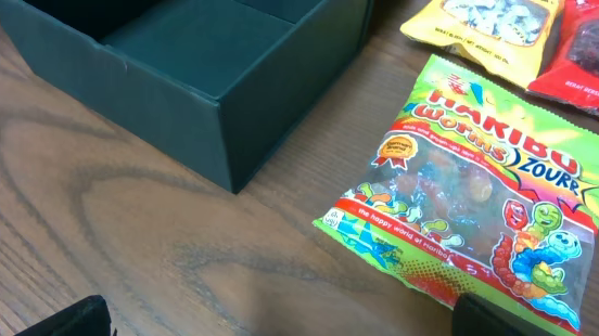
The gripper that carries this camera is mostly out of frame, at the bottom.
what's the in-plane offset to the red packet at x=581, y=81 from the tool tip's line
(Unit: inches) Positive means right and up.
[+8.5, +1.6]
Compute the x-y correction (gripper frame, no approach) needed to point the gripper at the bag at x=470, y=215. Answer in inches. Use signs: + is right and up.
[+4.4, -0.9]
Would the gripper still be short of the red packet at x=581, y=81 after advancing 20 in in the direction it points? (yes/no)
no
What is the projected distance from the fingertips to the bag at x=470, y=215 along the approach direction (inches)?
4.2
